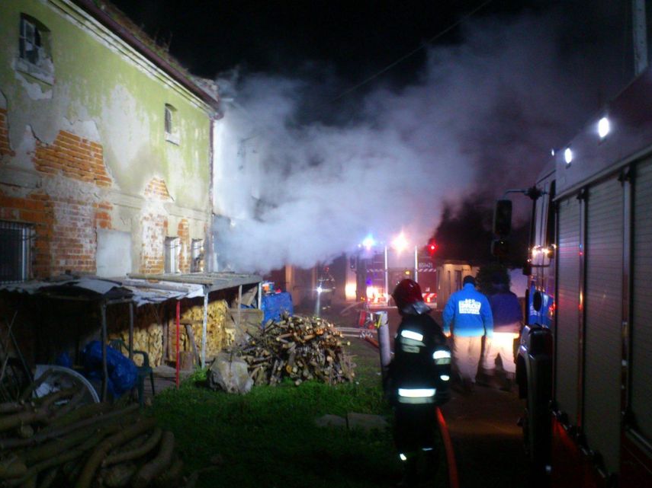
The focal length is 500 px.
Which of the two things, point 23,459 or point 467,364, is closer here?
point 23,459

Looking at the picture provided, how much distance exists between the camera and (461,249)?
23715 mm

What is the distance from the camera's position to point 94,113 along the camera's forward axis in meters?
9.09

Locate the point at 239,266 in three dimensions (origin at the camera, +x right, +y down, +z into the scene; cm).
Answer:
(-291, 74, 1656)

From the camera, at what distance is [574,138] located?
168 inches

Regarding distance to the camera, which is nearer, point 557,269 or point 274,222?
point 557,269

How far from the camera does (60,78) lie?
27.0ft

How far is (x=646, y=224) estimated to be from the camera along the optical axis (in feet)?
9.09

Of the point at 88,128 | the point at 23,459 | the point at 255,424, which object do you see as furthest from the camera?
the point at 88,128

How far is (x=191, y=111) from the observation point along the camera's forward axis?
13386 millimetres

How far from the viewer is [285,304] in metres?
16.5

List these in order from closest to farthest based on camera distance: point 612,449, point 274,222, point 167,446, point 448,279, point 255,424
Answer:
point 612,449
point 167,446
point 255,424
point 274,222
point 448,279

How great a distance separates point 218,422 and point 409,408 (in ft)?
12.1

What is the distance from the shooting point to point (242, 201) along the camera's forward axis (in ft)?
55.4

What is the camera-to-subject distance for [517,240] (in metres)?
19.2

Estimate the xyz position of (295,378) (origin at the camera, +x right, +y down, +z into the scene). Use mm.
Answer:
(-591, 2582, 9537)

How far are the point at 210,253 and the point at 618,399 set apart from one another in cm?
1281

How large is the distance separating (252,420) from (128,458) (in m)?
2.84

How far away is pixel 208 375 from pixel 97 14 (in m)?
6.89

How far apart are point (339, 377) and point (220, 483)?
15.4ft

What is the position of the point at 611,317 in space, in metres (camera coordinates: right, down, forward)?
(1.76, 0.46, 3.19)

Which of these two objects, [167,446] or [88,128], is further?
[88,128]

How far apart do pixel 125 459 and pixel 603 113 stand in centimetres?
485
